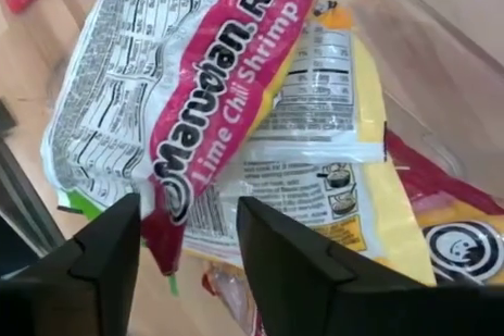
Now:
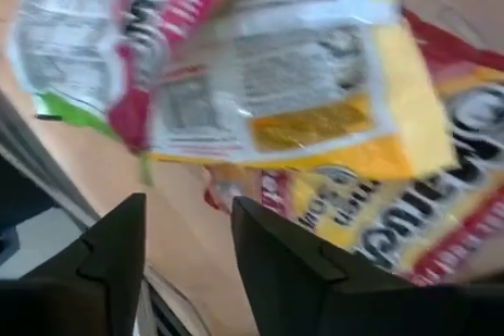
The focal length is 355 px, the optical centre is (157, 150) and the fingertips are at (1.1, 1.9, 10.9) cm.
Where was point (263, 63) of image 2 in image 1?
[267, 186]
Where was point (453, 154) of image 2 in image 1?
[432, 278]
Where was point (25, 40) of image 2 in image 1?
[60, 150]
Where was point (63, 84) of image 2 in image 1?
[91, 188]
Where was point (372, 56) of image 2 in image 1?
[362, 188]
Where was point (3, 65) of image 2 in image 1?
[22, 137]
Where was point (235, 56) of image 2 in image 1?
[242, 176]
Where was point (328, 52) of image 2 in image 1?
[325, 183]
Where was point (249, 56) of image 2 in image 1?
[255, 177]
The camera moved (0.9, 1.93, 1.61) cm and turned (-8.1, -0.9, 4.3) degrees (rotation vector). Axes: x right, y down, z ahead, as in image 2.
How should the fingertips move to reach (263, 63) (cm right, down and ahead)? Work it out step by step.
Match in image 1: (267, 186)
Lens distortion: small
Without the rotation = (267, 186) rotated by (8.1, 0.9, -4.3) degrees = (273, 127)
Disparity in y = 127 - 63 = 64 px
Pixels from centre = 127 - 150 = -23 px
Depth = (focal length * move down - pixels from centre * move ahead) / disparity = (355 * 1.93 - (-23) * 1.61) / 64 = (685.15 - (-37.03)) / 64 = 722.18 / 64 = 11.3 cm
Right of the camera = (x - centre x) * depth / focal length = (263 - 157) * 11.3 / 355 = 3.4 cm
Down from the camera = (y - centre y) * depth / focal length = (63 - 150) * 11.3 / 355 = -2.8 cm
Offset = (right, down, depth) - fingertips = (3.4, -2.8, 11.3) - (1.1, 1.9, 10.9) = (2.3, -4.7, 0.4) cm
If I closed now, would that point be between the fingertips? no
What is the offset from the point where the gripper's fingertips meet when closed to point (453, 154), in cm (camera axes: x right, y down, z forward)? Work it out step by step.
Match in image 1: (432, 278)
Lens distortion: small
Without the rotation = (432, 278) rotated by (8.1, 0.9, -4.3) degrees = (438, 205)
Disparity in y = 205 - 154 = 51 px
Pixels from centre = 205 - 150 = 55 px
Depth = (focal length * move down - pixels from centre * move ahead) / disparity = (355 * 1.93 - 55 * 1.61) / 51 = (685.15 - 88.55) / 51 = 596.6 / 51 = 11.7 cm
Right of the camera ≈ 9.9 cm
Down from the camera ≈ 0.2 cm
Offset = (right, down, depth) - fingertips = (9.9, 0.2, 11.7) - (1.1, 1.9, 10.9) = (8.8, -1.7, 0.8) cm
If I closed now, would that point be between the fingertips? no
